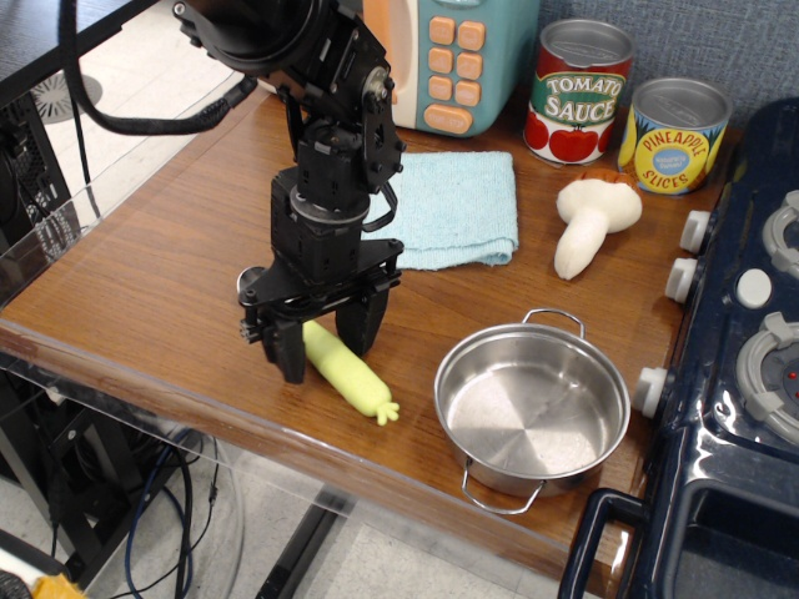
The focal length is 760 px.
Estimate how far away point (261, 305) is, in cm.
40.0
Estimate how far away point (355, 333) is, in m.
0.452
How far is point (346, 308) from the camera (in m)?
0.451
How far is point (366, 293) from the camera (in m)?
0.426
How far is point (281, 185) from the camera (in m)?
0.386
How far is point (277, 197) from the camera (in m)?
0.394
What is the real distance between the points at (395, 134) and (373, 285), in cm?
9.5
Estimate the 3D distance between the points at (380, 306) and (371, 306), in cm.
0.7
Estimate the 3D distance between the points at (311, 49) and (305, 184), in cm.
11.3
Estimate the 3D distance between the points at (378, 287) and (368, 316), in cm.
1.9
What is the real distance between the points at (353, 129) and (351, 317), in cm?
12.6
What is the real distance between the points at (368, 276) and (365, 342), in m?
0.043
